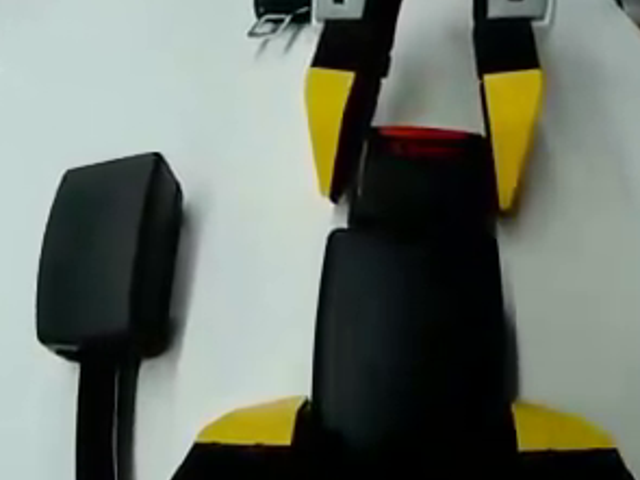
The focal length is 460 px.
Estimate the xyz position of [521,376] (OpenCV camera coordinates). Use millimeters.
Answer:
(59, 43, 126)

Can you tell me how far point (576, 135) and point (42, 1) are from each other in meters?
0.59

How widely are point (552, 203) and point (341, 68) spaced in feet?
0.32

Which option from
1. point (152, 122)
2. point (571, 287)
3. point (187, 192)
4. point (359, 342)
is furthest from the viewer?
point (152, 122)

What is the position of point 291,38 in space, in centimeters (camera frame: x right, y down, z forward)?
(-2.1, -12.4, 26.5)

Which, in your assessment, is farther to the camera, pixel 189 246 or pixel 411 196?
pixel 189 246

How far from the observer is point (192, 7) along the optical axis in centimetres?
32.3

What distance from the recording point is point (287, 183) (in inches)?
7.40

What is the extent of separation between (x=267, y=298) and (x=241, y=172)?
0.07 metres

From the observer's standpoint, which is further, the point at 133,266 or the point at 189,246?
the point at 189,246

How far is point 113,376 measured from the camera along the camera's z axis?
137mm

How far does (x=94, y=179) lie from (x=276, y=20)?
0.569 feet

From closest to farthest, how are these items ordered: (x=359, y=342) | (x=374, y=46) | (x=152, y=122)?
(x=359, y=342) < (x=374, y=46) < (x=152, y=122)

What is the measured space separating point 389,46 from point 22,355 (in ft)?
0.65

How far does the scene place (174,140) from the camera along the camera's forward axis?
0.714 ft

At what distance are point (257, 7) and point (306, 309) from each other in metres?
0.21

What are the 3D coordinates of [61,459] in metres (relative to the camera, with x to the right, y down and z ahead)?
(-0.092, 0.077, 0.127)

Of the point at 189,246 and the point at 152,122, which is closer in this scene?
the point at 189,246

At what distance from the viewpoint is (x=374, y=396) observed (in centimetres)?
10.0

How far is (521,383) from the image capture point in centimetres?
12.4

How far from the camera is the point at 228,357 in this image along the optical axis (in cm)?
14.5

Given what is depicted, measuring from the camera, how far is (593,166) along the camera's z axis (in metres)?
0.17

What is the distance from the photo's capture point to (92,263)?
5.60 inches
